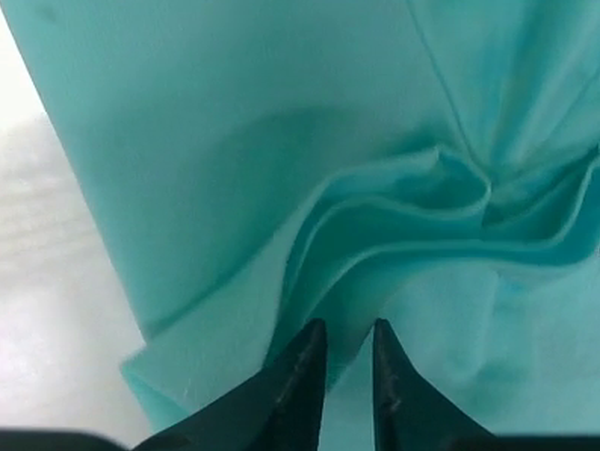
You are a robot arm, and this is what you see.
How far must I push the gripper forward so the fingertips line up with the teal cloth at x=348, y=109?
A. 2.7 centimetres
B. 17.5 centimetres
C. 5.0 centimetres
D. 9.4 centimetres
C. 5.0 centimetres
